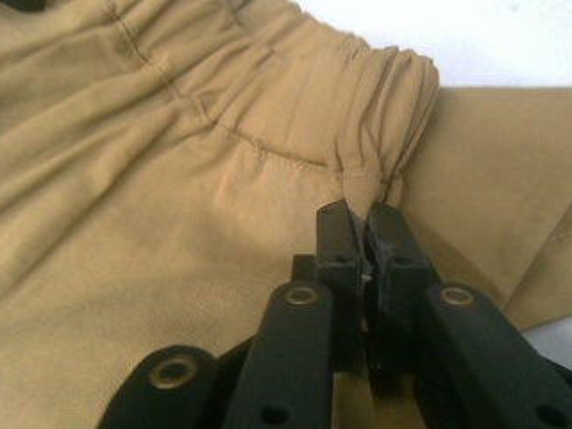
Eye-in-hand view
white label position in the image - Not in the image
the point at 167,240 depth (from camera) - 0.144 m
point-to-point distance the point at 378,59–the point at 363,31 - 0.043 m
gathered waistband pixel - 360,99
